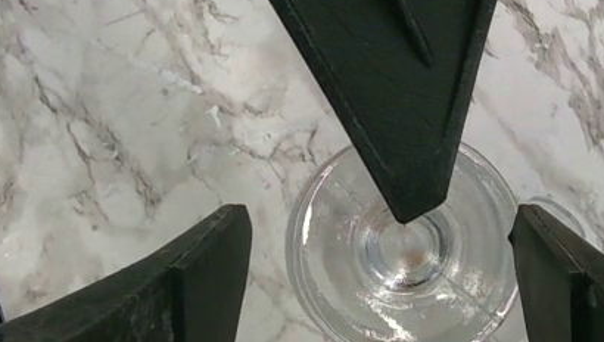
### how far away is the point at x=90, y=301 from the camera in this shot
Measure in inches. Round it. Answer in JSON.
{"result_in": 4}

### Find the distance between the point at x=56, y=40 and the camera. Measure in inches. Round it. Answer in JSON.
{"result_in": 20}

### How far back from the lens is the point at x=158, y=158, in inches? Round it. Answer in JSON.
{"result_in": 20}

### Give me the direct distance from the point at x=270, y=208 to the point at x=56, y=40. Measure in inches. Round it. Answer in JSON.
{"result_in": 8}

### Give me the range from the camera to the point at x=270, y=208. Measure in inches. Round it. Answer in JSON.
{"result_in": 20}

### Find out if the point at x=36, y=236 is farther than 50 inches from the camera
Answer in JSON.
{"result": false}

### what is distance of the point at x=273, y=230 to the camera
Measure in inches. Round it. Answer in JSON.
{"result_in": 20}

